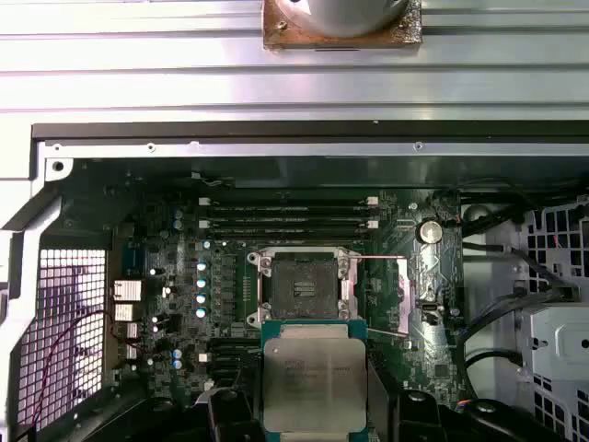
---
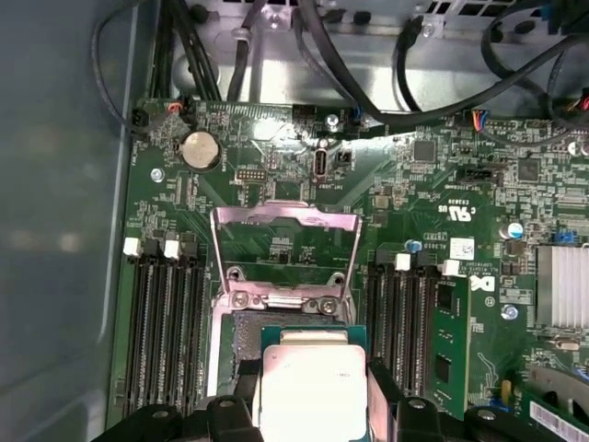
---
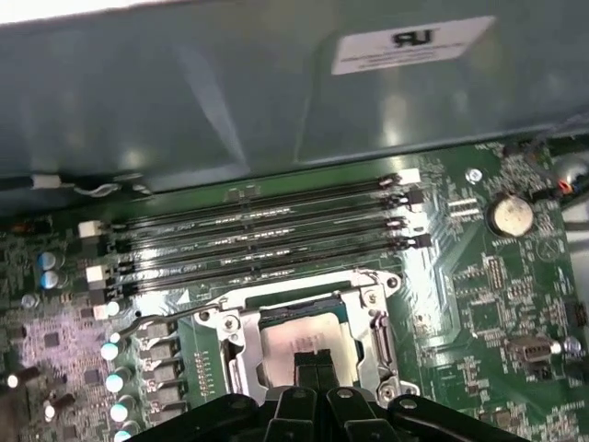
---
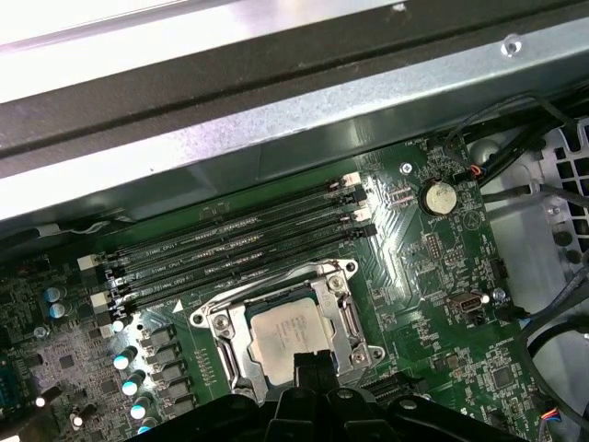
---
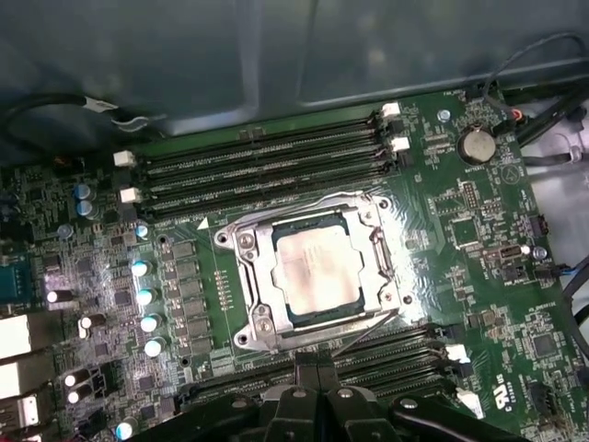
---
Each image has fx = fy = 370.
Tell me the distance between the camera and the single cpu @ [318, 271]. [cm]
20
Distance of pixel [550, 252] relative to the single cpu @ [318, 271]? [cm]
14
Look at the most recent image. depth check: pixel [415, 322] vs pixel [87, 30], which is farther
pixel [415, 322]
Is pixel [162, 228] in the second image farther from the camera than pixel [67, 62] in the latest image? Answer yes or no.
Yes
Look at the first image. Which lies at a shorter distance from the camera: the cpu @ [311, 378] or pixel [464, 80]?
cpu @ [311, 378]
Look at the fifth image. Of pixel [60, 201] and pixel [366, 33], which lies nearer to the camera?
pixel [366, 33]
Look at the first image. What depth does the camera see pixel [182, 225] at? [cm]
33
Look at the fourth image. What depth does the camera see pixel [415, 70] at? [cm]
7
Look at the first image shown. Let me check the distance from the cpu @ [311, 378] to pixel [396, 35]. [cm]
33
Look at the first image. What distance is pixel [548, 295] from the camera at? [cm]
26
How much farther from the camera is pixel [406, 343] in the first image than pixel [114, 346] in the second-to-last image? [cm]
12
